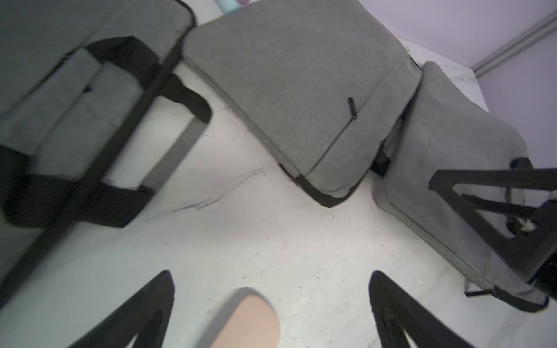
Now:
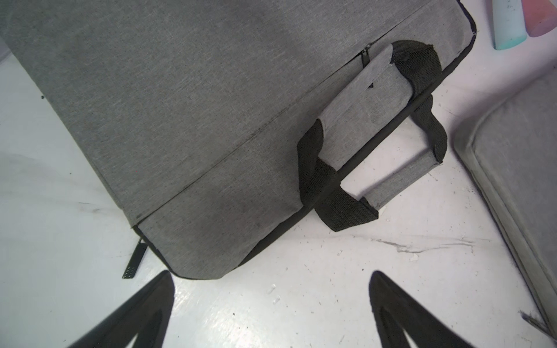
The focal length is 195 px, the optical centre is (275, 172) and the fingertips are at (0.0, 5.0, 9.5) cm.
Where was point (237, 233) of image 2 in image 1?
out of view
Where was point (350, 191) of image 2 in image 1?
[127, 185]
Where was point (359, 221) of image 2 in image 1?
[142, 206]
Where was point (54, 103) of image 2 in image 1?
out of view
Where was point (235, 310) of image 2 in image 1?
out of view
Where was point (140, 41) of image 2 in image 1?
out of view
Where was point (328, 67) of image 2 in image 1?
[17, 89]
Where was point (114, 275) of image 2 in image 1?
out of view
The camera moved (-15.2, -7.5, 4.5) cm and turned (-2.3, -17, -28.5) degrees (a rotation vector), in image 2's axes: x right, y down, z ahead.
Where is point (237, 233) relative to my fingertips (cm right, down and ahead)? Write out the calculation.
In image 1: out of view, so can't triangulate
Depth by eye ≈ 14.6 cm
Right of the camera ≈ -2.9 cm
Down from the camera ≈ 4.3 cm
From the fingertips = (right, down, depth) - fingertips = (-2.9, 4.3, 14.6) - (0.0, 5.0, 9.5) = (-2.9, -0.7, 5.1) cm
Would the fingertips close on that exact spot? no
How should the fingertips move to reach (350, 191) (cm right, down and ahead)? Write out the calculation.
In image 1: (127, 185)
Lens distortion: small
With the camera's turn undone = (127, 185) rotated by (2.3, 17, 28.5) degrees = (212, 127)
Shift in x = 212 - 350 = -138 px
Pixels from centre = 212 - 275 = -63 px
Depth = (focal length · move right - pixels from centre · move ahead) / shift = (195 · (-15.2) - (-63) · 4.5) / (-138) = (-2964 - (-283.5)) / (-138) = -2680.5 / (-138) = 19.4 cm
Right of the camera = (x - centre x) · depth / focal length = (350 - 275) · 19.4 / 195 = 7.5 cm
Down from the camera = (y - centre y) · depth / focal length = (191 - 172) · 19.4 / 195 = 1.9 cm
From the fingertips = (right, down, depth) - fingertips = (7.5, 1.9, 19.4) - (0.0, 5.0, 9.5) = (7.5, -3.1, 9.9) cm
Would the fingertips close on that exact spot? no
